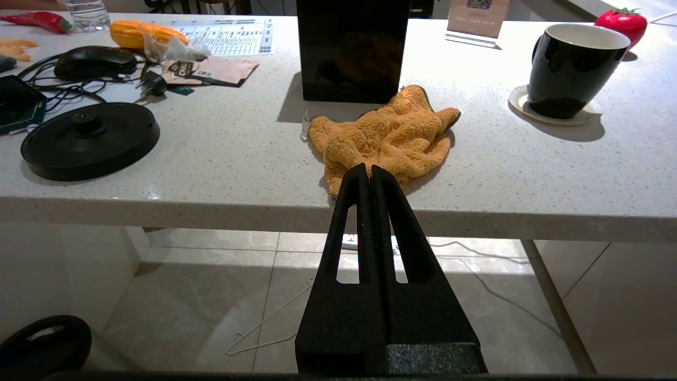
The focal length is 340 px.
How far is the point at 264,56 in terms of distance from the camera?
0.627 m

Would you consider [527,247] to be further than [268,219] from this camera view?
Yes

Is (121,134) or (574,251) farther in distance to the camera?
(574,251)

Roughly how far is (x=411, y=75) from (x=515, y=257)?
1089 millimetres

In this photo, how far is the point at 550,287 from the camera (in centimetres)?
128.1

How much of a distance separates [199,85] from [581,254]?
1225 millimetres

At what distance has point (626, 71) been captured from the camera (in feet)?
1.884

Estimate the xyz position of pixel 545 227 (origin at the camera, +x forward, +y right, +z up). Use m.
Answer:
(0.358, 0.213, -0.031)

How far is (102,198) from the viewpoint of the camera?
34.9cm

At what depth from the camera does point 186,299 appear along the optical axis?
4.086ft

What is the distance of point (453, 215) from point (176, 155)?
12.61 inches

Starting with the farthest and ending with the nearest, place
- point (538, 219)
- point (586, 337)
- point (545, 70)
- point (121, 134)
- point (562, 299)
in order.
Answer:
point (562, 299) > point (586, 337) > point (545, 70) > point (121, 134) > point (538, 219)

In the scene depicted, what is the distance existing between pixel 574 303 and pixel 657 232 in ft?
3.196

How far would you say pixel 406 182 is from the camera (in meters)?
0.362

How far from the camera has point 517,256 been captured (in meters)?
1.376

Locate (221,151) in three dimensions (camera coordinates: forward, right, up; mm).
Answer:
(408, -144, 56)

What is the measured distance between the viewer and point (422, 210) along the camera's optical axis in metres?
0.344

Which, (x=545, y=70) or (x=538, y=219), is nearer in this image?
(x=538, y=219)

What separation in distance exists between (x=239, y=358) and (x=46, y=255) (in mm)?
631

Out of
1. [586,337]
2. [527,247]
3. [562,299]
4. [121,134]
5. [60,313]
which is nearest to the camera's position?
[121,134]

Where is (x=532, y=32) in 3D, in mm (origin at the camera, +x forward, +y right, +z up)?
(729, 409, 357)

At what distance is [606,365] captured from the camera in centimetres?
99.9

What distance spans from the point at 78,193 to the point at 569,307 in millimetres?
1392
